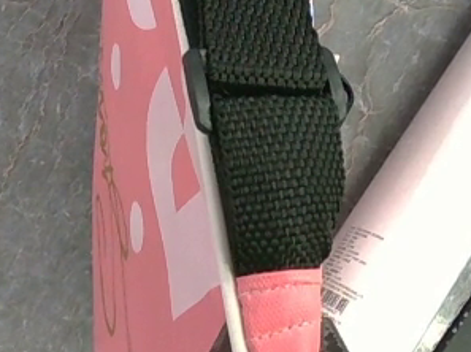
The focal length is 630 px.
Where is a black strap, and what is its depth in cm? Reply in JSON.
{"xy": [276, 146], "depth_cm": 10.1}
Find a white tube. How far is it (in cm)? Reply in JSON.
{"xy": [406, 241], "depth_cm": 29.8}
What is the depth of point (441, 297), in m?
0.309
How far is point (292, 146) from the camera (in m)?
0.102
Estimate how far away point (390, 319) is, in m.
0.294
